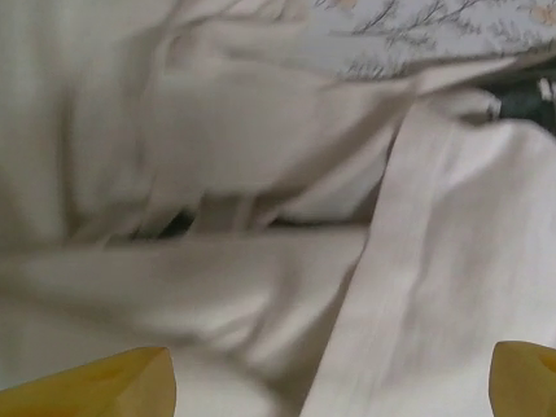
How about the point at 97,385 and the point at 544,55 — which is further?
the point at 544,55

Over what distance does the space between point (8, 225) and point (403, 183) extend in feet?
0.525

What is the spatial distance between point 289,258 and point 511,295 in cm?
8.6

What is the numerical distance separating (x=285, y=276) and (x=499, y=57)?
0.153 metres

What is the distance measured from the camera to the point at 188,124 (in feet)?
0.735

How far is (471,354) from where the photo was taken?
6.90 inches

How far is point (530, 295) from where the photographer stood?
0.606 feet

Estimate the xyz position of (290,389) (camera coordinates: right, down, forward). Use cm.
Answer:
(0.5, 6.6, 19.0)

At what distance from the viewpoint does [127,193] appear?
0.712 feet

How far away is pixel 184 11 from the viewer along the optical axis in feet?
0.773

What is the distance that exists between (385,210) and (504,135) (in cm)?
5.9

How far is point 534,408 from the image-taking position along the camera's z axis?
2.90 inches

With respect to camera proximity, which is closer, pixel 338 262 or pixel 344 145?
pixel 338 262

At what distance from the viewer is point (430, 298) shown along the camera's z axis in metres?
0.184

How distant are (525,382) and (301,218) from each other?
142 millimetres

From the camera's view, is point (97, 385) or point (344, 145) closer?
point (97, 385)

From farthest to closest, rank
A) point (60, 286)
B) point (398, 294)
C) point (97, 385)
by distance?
point (60, 286) → point (398, 294) → point (97, 385)

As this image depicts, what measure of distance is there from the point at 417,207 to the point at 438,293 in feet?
0.113

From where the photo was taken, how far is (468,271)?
186 mm

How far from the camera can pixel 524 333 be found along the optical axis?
181 millimetres

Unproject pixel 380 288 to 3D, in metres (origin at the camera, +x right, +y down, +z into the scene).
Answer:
(0.038, 0.029, 0.187)

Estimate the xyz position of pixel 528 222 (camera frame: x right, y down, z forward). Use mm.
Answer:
(98, 5, 189)

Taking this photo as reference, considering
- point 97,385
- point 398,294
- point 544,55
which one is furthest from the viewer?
point 544,55
